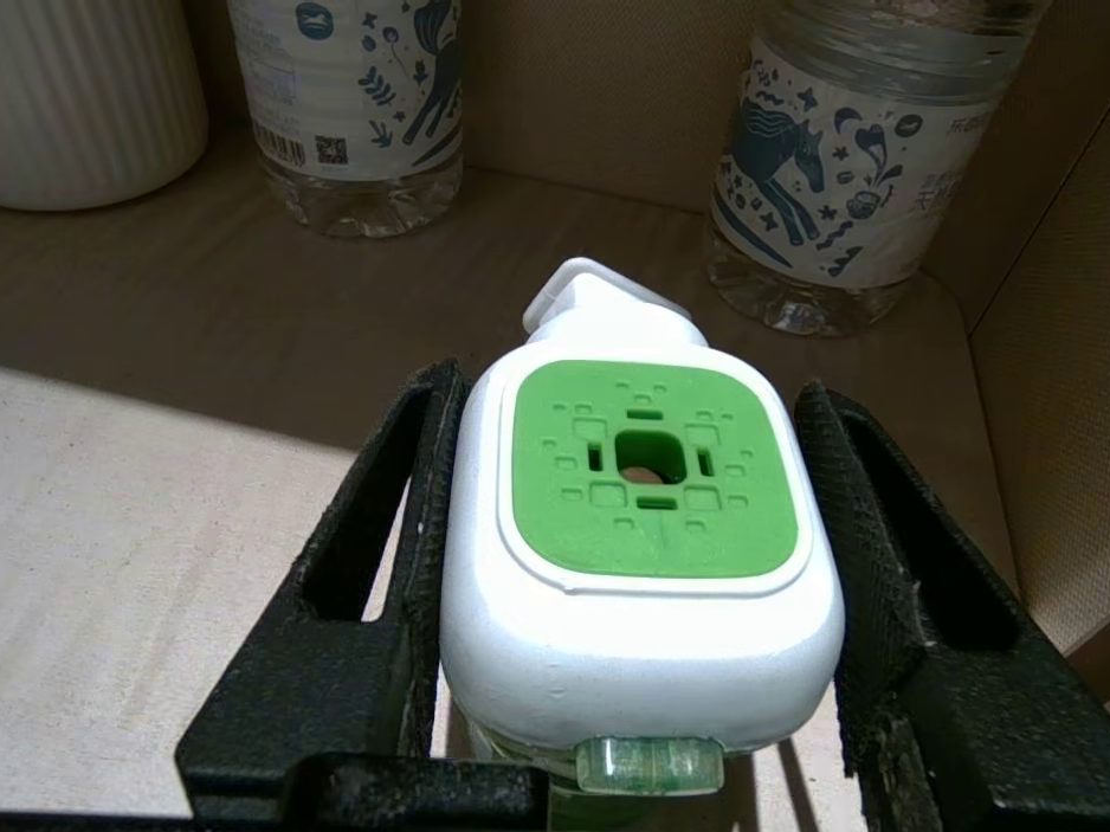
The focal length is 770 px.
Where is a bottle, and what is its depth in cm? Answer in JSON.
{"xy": [875, 81], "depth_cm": 18.4}
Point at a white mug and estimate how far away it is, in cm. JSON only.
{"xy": [43, 90], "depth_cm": 22.5}
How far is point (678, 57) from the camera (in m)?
0.248
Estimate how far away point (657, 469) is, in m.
0.095
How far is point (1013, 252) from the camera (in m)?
0.244
